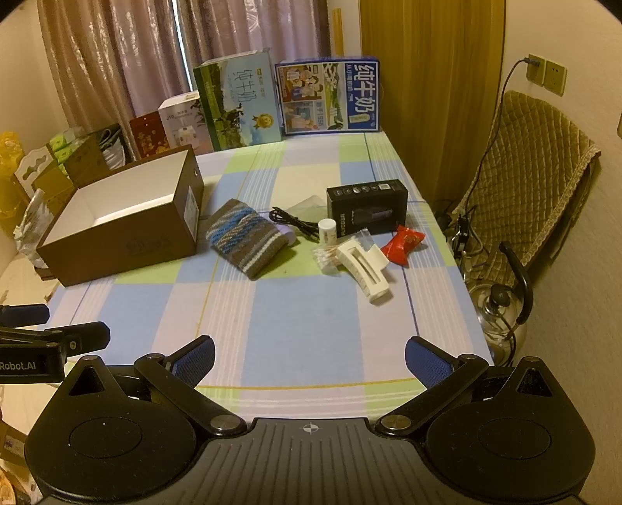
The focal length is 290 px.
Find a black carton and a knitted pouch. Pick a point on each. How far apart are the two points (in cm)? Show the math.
Black carton: pixel (367, 206), depth ~ 45.5 cm
Knitted pouch: pixel (246, 237), depth ~ 45.8 cm
Offset in the image plane ~ 20.2 cm
Depth offset = 45.8 - 45.5 = 0.3 cm
Straight-line distance = sqrt(offset in the image plane**2 + depth offset**2) = sqrt(20.2**2 + 0.3**2) = 20.2 cm
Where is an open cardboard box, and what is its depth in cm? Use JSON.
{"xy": [124, 241], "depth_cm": 46.1}
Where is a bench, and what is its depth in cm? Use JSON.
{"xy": [311, 311], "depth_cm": 39.2}
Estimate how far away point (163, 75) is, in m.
1.057
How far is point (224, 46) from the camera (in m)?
1.108
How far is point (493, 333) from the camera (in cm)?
46.3
